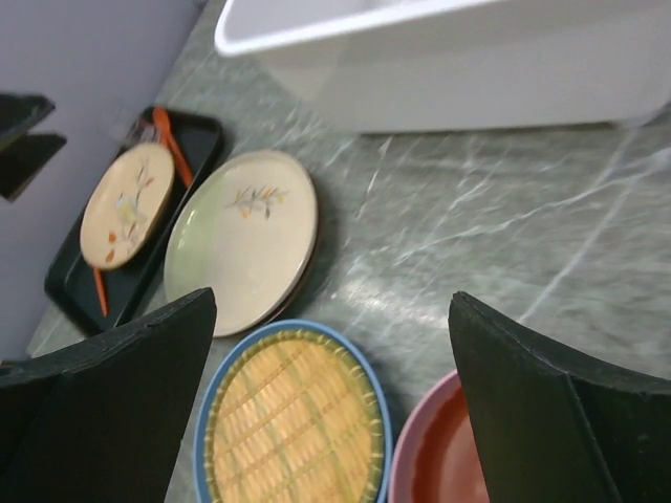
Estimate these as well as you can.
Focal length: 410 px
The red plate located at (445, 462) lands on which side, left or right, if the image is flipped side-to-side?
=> Left.
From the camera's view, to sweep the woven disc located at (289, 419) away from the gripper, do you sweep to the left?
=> Yes.
